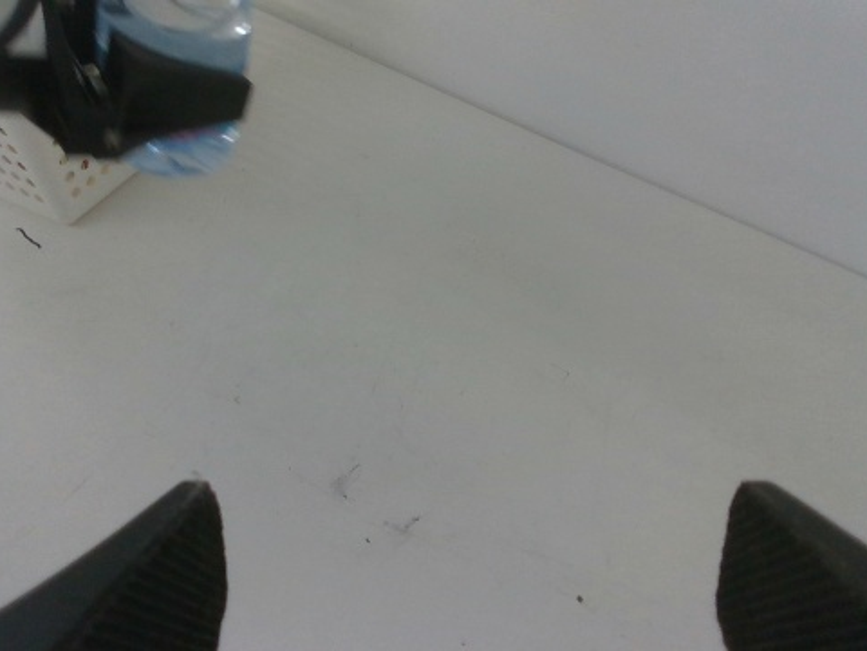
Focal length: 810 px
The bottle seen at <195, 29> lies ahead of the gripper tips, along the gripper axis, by 26.1 cm.
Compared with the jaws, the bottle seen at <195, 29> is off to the left.
